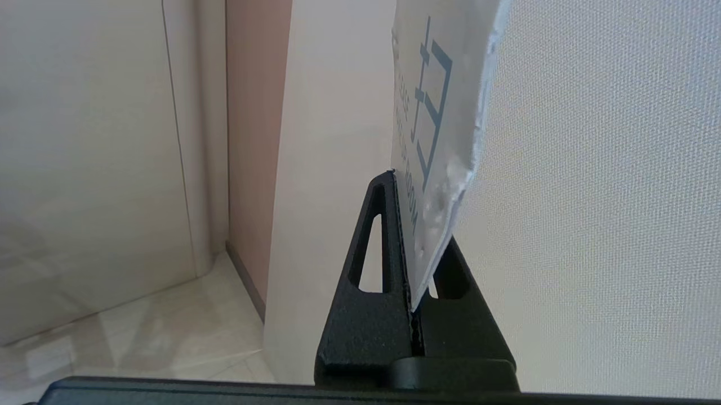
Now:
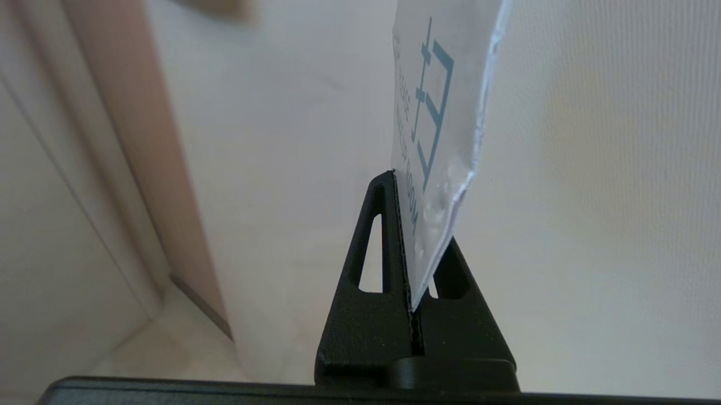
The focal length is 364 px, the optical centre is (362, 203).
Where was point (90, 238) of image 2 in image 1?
[175, 174]
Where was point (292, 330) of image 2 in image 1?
[328, 294]
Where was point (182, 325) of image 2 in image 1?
[222, 290]
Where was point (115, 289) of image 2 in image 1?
[178, 231]
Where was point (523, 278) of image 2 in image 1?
[627, 200]
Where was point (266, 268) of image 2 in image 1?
[324, 213]
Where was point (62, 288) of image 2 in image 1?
[138, 211]
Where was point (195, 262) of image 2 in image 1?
[254, 227]
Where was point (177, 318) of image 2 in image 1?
[220, 282]
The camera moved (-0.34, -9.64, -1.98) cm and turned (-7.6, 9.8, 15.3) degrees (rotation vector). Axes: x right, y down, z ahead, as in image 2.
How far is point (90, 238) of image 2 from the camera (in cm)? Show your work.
Same point in image 1: (175, 174)
Lens distortion: small
With the camera's turn undone = (175, 174) rotated by (7.6, -9.8, -15.3) degrees = (78, 185)
Shift in y = 185 - 238 = -53 px
Pixels from centre = 185 - 203 = -18 px
Depth = (focal length · move down - pixels from centre · move ahead) / shift = (364 · (-9.64) - (-18) · (-1.98)) / (-53) = (-3508.96 - 35.64) / (-53) = -3544.6 / (-53) = 66.9 cm
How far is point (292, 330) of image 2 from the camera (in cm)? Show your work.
Same point in image 1: (328, 294)
Lens distortion: small
With the camera's turn undone = (328, 294) rotated by (7.6, -9.8, -15.3) degrees = (285, 260)
Shift in y = 260 - 330 = -70 px
Pixels from centre = 260 - 203 = 57 px
Depth = (focal length · move down - pixels from centre · move ahead) / shift = (364 · (-9.64) - 57 · (-1.98)) / (-70) = (-3508.96 - (-112.86)) / (-70) = -3396.1 / (-70) = 48.5 cm
